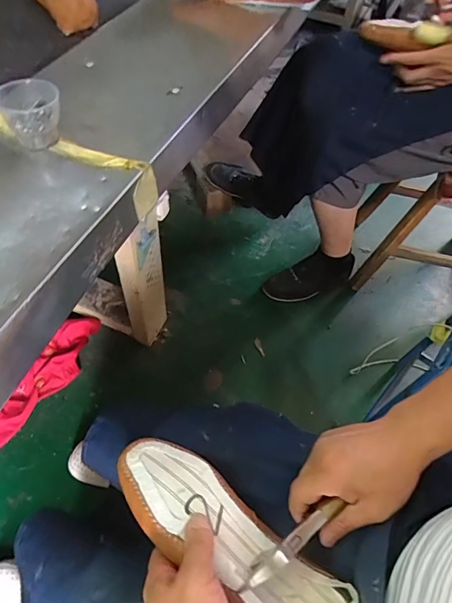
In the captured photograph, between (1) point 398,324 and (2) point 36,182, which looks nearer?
(2) point 36,182

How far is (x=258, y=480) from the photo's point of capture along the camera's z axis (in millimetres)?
416

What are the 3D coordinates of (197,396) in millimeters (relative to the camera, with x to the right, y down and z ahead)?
(-73, 238, 1023)

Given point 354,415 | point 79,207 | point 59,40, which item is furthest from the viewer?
point 354,415

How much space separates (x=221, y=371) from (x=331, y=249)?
0.443m

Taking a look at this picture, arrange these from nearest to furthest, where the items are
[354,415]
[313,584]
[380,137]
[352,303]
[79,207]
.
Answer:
[313,584] → [79,207] → [380,137] → [354,415] → [352,303]

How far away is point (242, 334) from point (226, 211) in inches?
18.72

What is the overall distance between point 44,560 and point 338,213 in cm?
92.4

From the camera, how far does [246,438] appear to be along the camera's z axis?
453mm

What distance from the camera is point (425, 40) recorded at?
761 mm

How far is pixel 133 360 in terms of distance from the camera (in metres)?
1.052

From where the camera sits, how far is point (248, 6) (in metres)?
0.692

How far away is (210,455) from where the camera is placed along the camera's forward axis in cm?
43.6

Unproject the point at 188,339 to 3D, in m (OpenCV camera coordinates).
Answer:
(-0.102, 0.102, 1.098)

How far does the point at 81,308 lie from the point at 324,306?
2.185ft

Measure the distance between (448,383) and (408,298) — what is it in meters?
0.933

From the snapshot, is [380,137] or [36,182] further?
[380,137]

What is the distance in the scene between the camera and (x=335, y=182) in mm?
892

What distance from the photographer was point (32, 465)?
909 mm

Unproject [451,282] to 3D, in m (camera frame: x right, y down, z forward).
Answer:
(0.678, -0.054, 1.278)

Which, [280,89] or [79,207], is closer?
[79,207]

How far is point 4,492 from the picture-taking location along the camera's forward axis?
86.9 cm

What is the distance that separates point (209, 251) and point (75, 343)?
48.5cm
